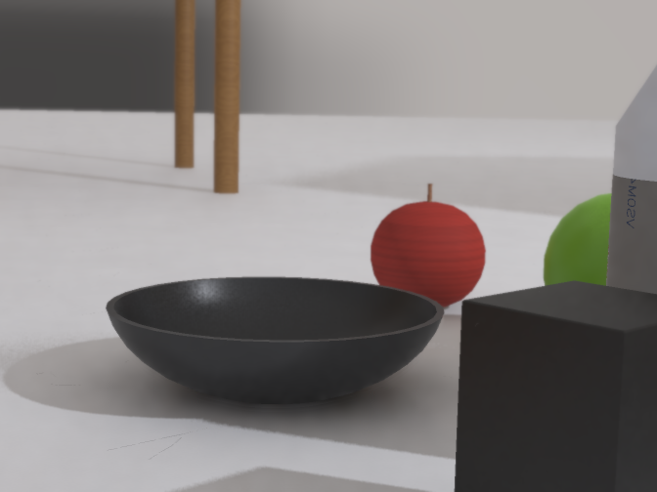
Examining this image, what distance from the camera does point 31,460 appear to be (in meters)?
0.358

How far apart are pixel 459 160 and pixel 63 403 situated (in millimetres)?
1573

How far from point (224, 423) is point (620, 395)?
0.606 ft

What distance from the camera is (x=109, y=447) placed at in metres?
0.372

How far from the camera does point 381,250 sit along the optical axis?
1.981 feet

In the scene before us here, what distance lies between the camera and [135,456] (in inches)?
14.31

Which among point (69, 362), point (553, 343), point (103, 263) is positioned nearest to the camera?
point (553, 343)

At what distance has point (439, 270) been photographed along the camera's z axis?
1.938ft

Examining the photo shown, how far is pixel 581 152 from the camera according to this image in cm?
230.1

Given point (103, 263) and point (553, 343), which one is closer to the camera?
point (553, 343)

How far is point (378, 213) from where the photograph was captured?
3.576 feet

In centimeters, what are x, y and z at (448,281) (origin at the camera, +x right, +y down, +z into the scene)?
(6.3, 1.9, 59.4)

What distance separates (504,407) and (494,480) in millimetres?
19

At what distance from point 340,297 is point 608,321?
0.255 metres

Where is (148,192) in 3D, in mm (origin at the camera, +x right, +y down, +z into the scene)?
(-198, -59, 1241)

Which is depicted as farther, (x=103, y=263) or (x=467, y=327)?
(x=103, y=263)

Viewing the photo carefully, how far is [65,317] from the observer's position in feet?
1.885

